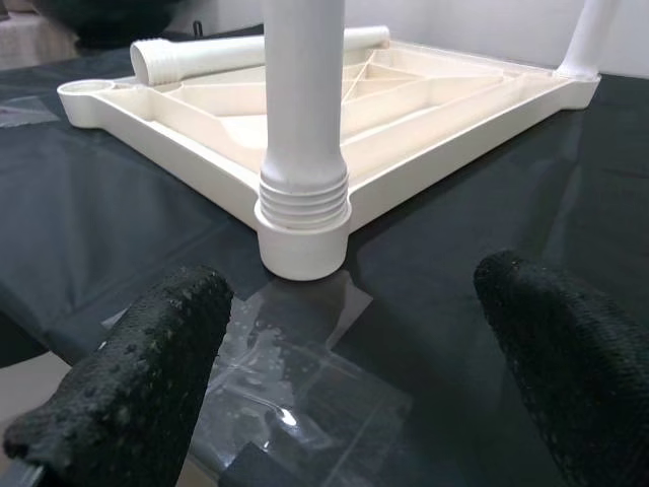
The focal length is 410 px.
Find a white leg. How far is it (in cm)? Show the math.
Pixel: (580, 65)
Opposite edges: (574, 32), (605, 42)
Span in pixels = sqrt((605 - 574)^2 + (42 - 32)^2) = 33 px
Real span ≈ 3.3 cm
Distance = focal length * real span / span in pixels = 410 * 3.3 / 33 = 41.0 cm
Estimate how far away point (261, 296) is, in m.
0.201
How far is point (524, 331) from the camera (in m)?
0.080
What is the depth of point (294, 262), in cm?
20.2
